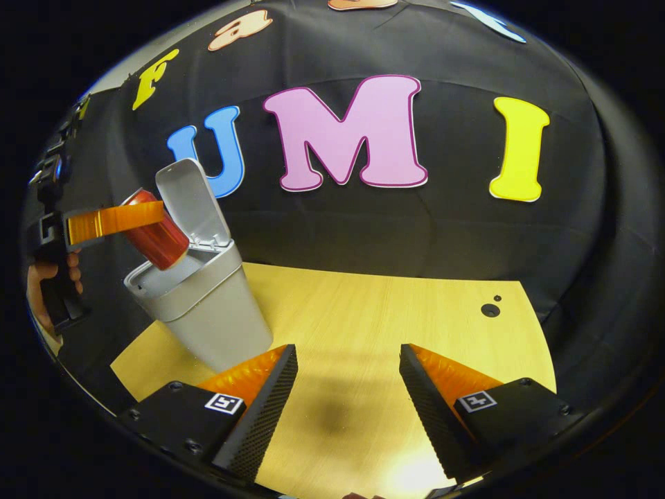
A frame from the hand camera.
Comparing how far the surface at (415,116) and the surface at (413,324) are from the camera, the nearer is the surface at (415,116).
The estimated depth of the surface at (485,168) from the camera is 375 mm.
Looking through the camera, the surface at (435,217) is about 497 mm away.
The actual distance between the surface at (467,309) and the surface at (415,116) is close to 549 mm.
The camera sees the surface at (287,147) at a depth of 485 mm.
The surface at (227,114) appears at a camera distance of 451 mm.
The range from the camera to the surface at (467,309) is 496 mm.
